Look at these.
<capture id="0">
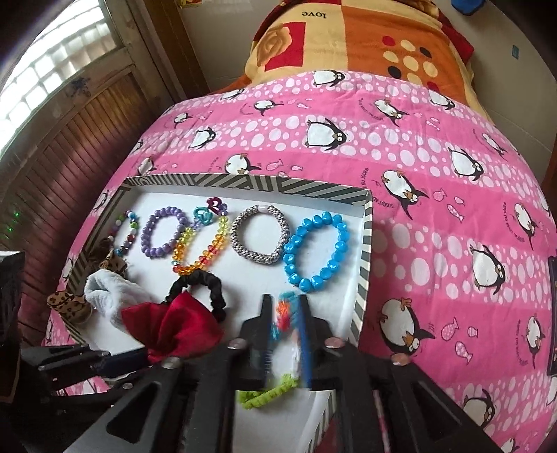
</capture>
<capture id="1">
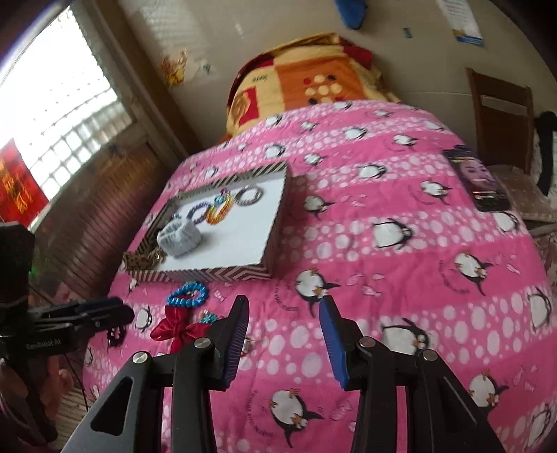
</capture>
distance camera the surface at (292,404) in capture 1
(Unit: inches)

6.3 inches

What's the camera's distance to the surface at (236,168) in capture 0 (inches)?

9.9 inches

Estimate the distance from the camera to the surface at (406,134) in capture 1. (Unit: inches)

13.1 inches

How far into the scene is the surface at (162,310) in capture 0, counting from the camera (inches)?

5.7 inches

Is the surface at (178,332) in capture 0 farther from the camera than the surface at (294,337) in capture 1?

no

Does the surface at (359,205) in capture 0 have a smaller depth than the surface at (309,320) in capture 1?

yes

